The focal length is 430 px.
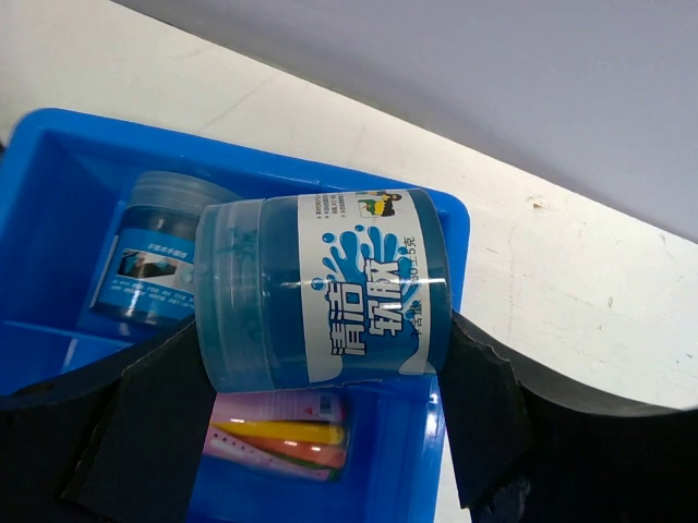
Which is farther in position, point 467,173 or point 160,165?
point 467,173

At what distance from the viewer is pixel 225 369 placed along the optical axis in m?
0.12

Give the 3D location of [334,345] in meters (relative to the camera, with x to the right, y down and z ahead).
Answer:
(-0.004, 0.021, 0.117)

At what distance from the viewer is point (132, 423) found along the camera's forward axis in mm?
81

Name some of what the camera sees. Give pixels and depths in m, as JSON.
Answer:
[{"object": "blue translucent jar", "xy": [327, 289], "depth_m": 0.113}]

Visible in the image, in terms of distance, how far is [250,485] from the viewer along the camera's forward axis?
8.78 inches

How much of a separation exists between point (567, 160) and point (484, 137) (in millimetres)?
55

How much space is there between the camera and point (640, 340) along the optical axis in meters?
0.28

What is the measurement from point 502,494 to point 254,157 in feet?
0.52

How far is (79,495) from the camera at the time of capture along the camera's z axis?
0.222 ft

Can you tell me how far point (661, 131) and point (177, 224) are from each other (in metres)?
0.26

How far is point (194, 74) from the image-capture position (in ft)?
0.92

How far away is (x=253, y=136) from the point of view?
27.7 cm

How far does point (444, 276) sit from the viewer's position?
118mm

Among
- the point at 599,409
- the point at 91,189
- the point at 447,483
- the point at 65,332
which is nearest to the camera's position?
the point at 599,409

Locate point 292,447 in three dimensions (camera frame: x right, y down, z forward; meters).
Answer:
(-0.026, 0.082, 0.194)

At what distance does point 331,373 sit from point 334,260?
0.03m

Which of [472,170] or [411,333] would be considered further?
[472,170]
